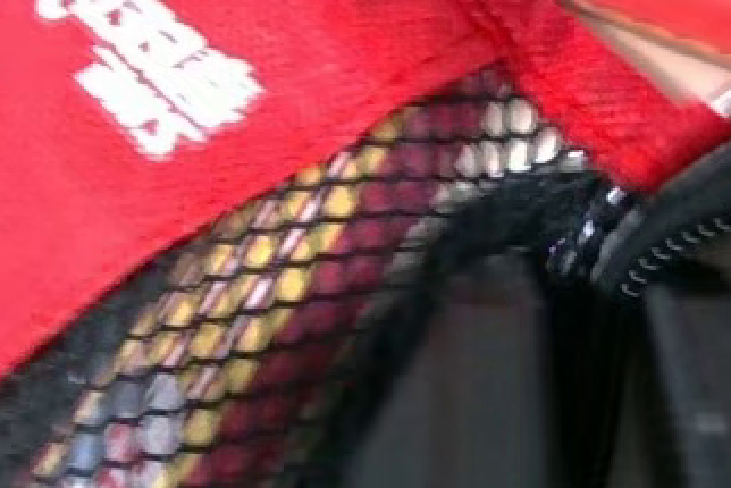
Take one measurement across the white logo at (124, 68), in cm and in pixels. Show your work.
Real size ≈ 1.4 cm
Edge pixels: (95, 98), (175, 18)
Size in pixels = √((175 − 95)² + (98 − 18)²) = 113 px
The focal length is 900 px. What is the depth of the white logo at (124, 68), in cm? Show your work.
Depth = focal length × real size ÷ size in pixels = 900 × 1.4 ÷ 113 = 11.2 cm
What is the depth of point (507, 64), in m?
0.10
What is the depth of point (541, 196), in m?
0.09
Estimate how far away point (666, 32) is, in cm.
9.3
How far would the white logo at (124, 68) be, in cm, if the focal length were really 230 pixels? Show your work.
Depth = focal length × real size ÷ size in pixels = 230 × 1.4 ÷ 113 = 2.8 cm
